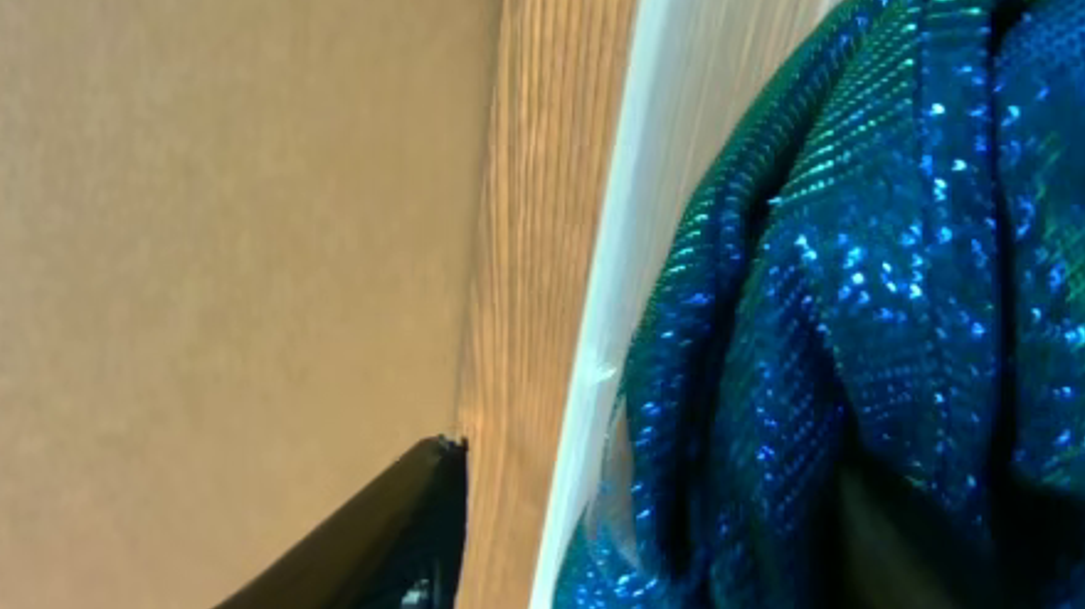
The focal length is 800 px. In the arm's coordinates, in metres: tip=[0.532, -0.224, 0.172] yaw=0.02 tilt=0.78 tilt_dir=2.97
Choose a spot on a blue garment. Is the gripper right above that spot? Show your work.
Blue garment: at (1044, 269)
Spot straight below the gripper: (690, 444)
Gap right in the image ~ 0.034 m
Gap up in the image ~ 0.031 m
Image right, in the arm's axes = (cos(yaw), sin(yaw)) = (cos(0.02), sin(0.02)) = (1.000, 0.020)
Image up, in the arm's axes = (-sin(yaw), cos(yaw)) = (-0.020, 1.000)
Move = gap right * image right + gap up * image up = 0.034 * (1.000, 0.020) + 0.031 * (-0.020, 1.000) = (0.033, 0.032) m
Target = tip + move = (0.532, -0.224) + (0.033, 0.032) = (0.565, -0.192) m
Distance to move = sqrt(0.033**2 + 0.032**2) = 0.046 m
Lined up (within 0.02 m)? 0.046 >= 0.02, so no
